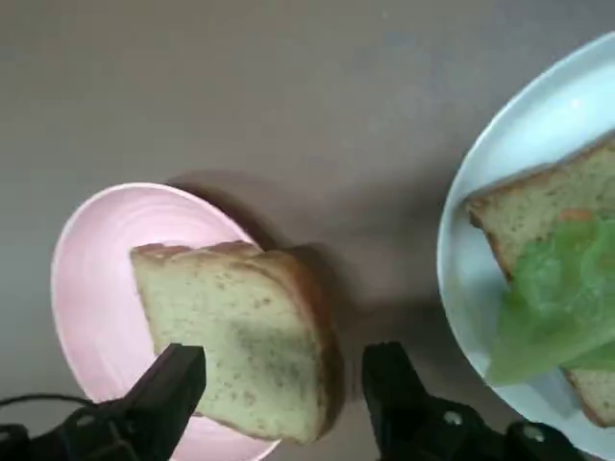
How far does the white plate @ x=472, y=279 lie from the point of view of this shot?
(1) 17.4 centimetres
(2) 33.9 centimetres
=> (1) 17.4 centimetres
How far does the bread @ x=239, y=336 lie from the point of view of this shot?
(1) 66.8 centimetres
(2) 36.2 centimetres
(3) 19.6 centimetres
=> (3) 19.6 centimetres
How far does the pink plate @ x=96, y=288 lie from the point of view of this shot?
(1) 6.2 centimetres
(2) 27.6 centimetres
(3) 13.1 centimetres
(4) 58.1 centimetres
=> (2) 27.6 centimetres
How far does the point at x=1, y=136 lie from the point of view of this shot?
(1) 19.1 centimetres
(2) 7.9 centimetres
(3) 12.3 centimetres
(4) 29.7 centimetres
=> (4) 29.7 centimetres
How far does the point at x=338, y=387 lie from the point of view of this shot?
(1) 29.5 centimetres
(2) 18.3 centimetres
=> (2) 18.3 centimetres
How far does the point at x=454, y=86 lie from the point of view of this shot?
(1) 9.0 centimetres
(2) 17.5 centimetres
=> (2) 17.5 centimetres
